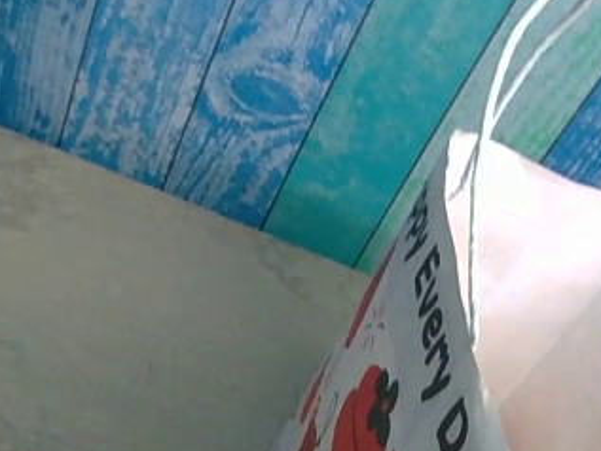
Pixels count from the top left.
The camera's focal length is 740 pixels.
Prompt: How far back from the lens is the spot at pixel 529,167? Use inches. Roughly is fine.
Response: 13 in, roughly.

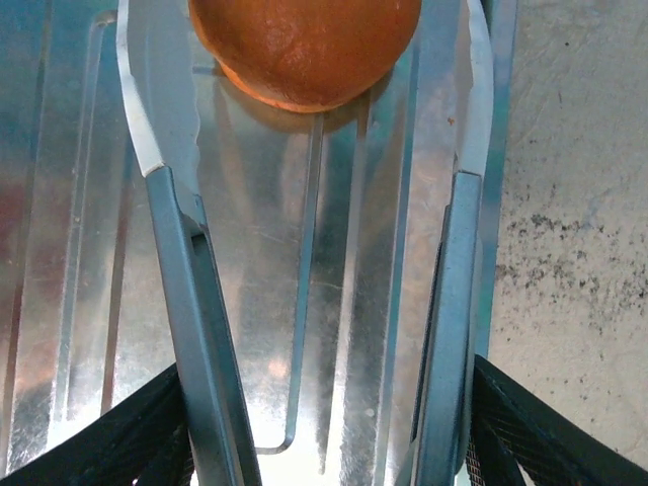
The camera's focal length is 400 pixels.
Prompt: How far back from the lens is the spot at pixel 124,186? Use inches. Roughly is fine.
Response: 7 in, roughly.

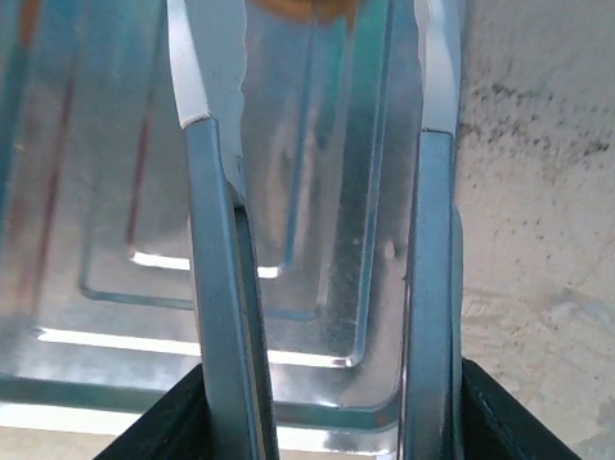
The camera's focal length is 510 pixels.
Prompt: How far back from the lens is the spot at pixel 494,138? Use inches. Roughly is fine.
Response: 11 in, roughly.

